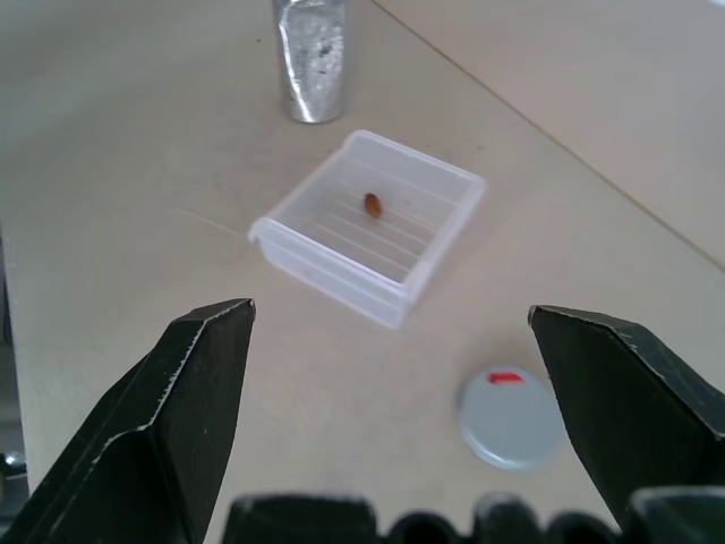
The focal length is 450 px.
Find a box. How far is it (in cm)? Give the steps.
Pixel: (372, 222)
Edges: (320, 290), (406, 146)
Span in pixels = √((406 - 320)² + (290 - 146)²) = 168 px
Actual span ≈ 10.7 cm
Depth = focal length × actual span / span in pixels = 450 × 10.7 / 168 = 28.7 cm
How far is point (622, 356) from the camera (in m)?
0.072
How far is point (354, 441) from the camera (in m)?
0.213
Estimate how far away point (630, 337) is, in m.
0.073
